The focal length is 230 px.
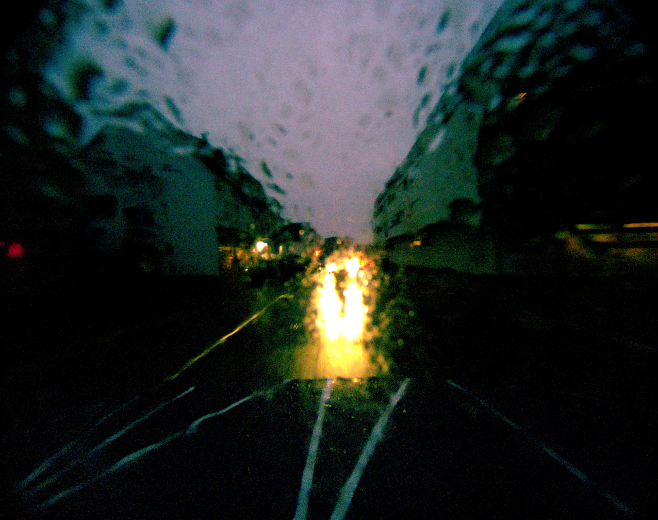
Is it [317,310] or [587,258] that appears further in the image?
[587,258]

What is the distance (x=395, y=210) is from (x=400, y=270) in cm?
719

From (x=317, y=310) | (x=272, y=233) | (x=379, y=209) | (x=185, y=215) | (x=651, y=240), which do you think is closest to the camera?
(x=317, y=310)

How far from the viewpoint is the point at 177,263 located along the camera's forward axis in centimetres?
1541

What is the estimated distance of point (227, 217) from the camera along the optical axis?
17.2 m

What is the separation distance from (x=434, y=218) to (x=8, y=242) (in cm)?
1732

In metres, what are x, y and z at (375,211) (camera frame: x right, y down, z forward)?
(9.06, -10.19, 46.09)

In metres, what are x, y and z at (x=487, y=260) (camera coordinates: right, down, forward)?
(7.85, -0.12, 11.57)

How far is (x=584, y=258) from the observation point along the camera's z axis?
10.4 meters

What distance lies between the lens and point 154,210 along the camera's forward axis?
15.3m

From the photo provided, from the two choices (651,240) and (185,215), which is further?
(185,215)

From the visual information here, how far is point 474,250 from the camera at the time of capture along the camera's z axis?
12.6 m

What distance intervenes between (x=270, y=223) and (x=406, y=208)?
52.5 feet

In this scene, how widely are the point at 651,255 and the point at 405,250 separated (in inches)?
657

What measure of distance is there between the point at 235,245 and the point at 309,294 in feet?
33.4

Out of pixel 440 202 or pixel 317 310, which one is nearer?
pixel 317 310

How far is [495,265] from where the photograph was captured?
1095cm

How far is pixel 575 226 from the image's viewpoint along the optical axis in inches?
409

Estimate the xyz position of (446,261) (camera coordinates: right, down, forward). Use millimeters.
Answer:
(7980, -79, 15871)

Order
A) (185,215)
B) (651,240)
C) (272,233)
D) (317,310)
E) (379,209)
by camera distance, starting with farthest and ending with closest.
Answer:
1. (379,209)
2. (272,233)
3. (185,215)
4. (651,240)
5. (317,310)

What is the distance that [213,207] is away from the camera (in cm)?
1526

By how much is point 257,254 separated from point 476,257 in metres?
19.6

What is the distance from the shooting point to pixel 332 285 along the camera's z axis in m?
15.9
